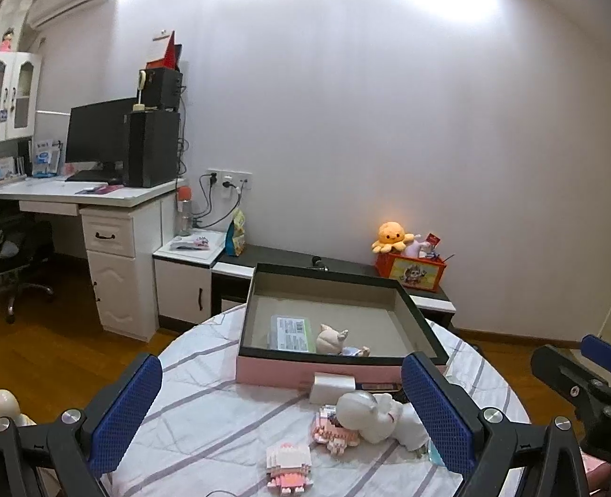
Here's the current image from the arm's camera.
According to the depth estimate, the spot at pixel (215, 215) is 5.0 feet from the camera.
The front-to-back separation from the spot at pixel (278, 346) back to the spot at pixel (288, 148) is 3.5 feet.
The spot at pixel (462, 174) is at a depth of 4.6 feet.
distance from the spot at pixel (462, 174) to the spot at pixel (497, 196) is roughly 0.9 feet
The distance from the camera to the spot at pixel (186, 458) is 0.7 feet.
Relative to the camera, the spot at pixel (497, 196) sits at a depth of 4.7 feet.
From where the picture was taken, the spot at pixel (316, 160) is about 4.7 feet away.
